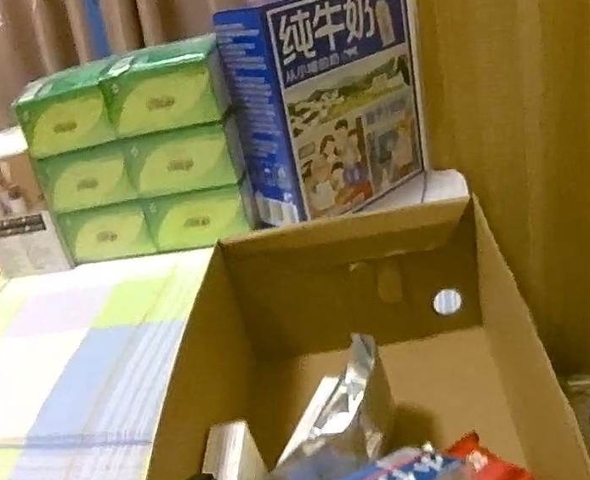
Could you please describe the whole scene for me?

An open cardboard box stands in the foreground with a silver foil package, a red wrapper and a few other items inside. Behind it are a stack of green packages and a blue box with Chinese writing and pictures on it. A pastel checked cloth lies to the left, with a curtain and a brown wooden-looking surface in the background.

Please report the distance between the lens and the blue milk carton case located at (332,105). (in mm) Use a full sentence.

The blue milk carton case located at (332,105) appears at a camera distance of 727 mm.

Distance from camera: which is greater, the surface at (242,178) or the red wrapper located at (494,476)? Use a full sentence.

Between the surface at (242,178) and the red wrapper located at (494,476), the greater distance from the camera belongs to the surface at (242,178).

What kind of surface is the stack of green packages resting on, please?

They are on a surface covered with a pastel checked cloth.

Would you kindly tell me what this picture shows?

It shows an open cardboard box holding some packaged items, with green packages and a blue milk box behind it.

